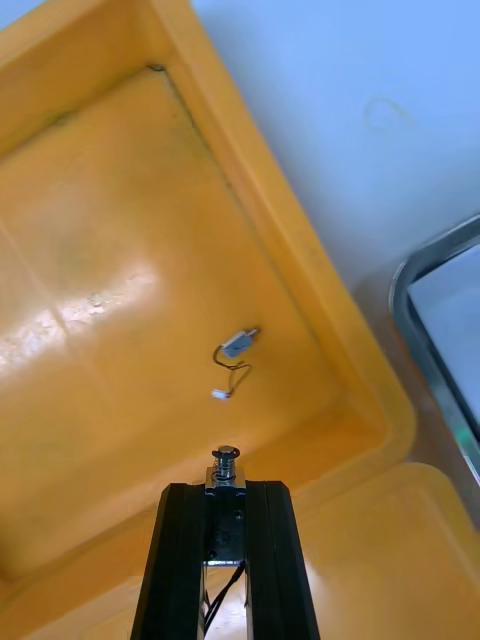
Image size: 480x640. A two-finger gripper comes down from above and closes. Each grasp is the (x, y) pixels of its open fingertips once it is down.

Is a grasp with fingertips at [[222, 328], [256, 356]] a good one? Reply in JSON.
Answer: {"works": true}

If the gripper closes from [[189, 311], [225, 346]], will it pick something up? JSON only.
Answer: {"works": false, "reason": "finger_hits_object"}

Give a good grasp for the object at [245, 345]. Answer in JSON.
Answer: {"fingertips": [[221, 326], [255, 361]]}

